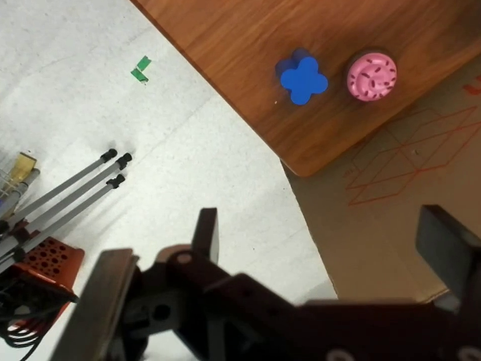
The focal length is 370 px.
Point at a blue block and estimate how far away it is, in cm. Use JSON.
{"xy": [305, 83], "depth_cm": 32.5}
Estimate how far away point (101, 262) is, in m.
0.110
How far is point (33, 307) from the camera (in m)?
1.199
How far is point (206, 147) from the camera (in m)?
1.187
